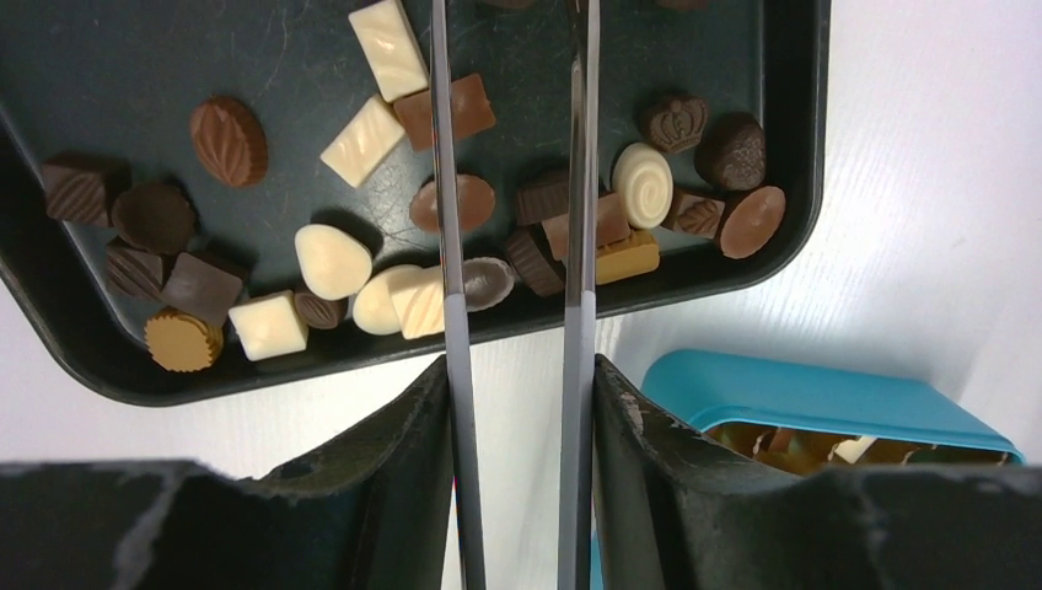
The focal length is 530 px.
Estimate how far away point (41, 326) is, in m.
0.220
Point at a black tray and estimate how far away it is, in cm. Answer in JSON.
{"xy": [113, 64], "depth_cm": 20.7}
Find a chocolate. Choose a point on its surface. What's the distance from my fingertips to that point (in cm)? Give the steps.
Where the fingertips would meet: at (522, 363), depth ~ 14.9 cm
Chocolate: at (229, 141), depth ~ 20.8 cm
Ahead = object depth - fingertip depth = 20.8 - 14.9 = 5.9 cm
Right of the fingertips ~ -11.7 cm
Down from the fingertips ~ -8.0 cm
Straight-line distance = sqrt(ahead**2 + right**2 + down**2) = sqrt(5.9**2 + (-11.7)**2 + (-8.0)**2) = 15.4 cm
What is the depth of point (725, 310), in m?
0.275
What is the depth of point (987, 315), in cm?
29.1
